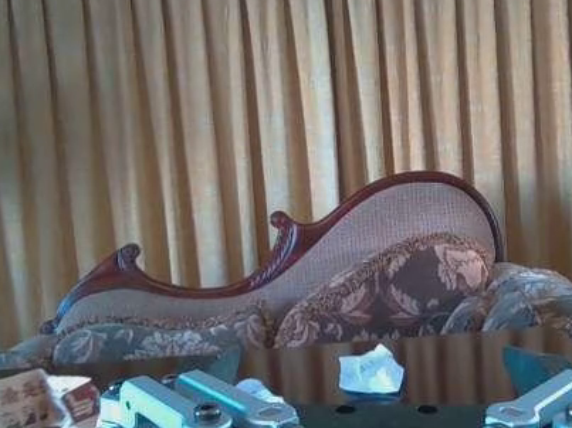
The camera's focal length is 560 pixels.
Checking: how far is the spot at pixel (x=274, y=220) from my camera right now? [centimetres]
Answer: Approximately 207.7 centimetres.
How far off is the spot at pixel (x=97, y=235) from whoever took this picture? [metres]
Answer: Approximately 2.688 metres.
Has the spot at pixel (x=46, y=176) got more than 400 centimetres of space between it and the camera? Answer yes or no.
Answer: No.
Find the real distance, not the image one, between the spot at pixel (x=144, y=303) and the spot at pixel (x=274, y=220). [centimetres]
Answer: Approximately 55.4 centimetres.
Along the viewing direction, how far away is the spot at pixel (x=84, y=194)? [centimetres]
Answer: Approximately 267.5 centimetres.
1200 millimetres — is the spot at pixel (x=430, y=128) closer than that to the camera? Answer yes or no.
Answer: No.
